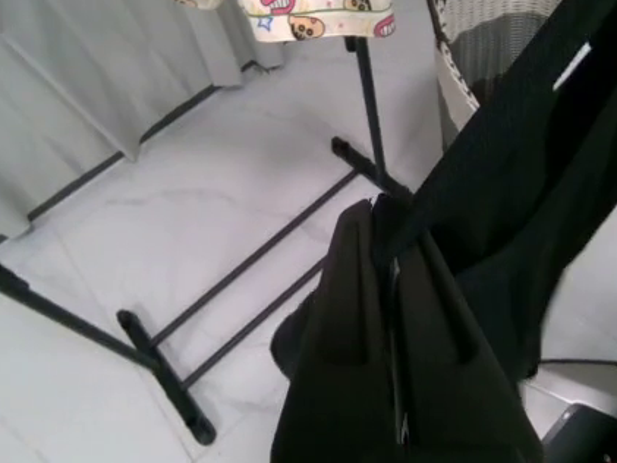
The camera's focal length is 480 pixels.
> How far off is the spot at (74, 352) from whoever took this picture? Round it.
119 cm from the camera.
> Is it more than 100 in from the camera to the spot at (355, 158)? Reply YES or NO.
NO
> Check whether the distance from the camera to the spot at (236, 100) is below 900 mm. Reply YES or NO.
NO
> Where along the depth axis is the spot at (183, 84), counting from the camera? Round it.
Looks like 151 cm.
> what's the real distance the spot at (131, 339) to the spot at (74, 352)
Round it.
They're about 17 cm apart.
